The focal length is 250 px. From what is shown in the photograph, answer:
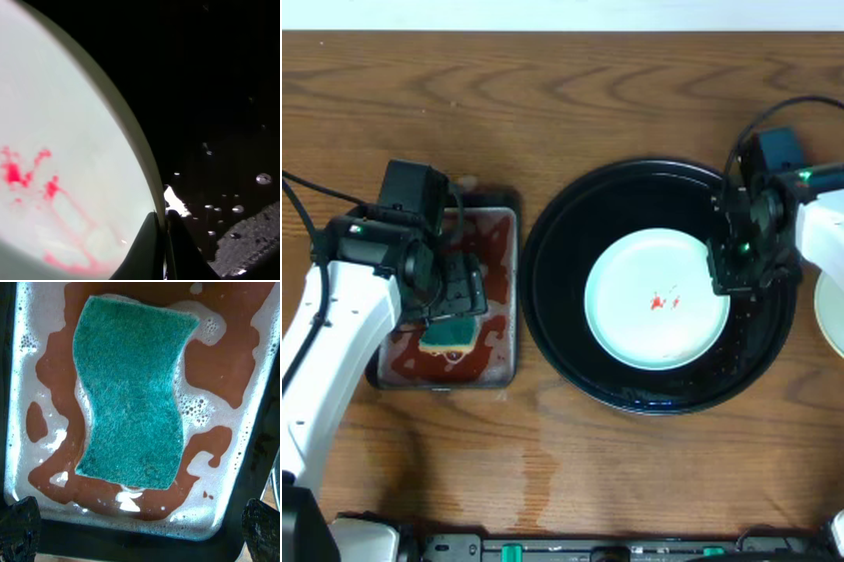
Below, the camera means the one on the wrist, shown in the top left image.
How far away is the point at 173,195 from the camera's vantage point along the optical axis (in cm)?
14.7

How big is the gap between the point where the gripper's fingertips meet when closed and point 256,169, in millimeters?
67

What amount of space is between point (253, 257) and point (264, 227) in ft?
0.078

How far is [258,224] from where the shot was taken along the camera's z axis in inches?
5.53

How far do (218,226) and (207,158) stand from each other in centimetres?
4.6

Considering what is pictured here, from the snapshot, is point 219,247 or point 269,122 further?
point 219,247

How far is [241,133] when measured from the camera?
0.401ft

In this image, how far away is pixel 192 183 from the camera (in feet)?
0.460

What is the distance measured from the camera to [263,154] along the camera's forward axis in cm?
12.4

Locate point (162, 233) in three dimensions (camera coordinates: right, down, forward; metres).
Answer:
(0.007, 0.030, 0.080)

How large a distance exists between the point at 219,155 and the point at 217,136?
11 mm

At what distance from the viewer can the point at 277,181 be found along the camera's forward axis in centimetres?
12.8

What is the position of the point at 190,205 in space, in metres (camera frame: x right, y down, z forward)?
(0.030, 0.038, 0.146)

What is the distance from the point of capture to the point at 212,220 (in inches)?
5.78

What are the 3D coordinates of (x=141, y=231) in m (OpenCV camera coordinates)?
(0.001, 0.028, 0.076)

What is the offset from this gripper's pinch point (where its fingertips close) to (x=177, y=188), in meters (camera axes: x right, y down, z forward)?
(0.015, -0.007, 0.049)

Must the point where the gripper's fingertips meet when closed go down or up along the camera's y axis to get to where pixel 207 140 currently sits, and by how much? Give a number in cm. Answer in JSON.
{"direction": "up", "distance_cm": 3.4}

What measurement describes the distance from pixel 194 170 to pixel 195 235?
4.6cm

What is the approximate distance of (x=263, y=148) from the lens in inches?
4.83

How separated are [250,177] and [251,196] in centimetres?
1.2

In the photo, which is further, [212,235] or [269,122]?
[212,235]

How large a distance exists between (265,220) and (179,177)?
55mm

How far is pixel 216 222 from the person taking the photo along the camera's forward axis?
0.147 metres
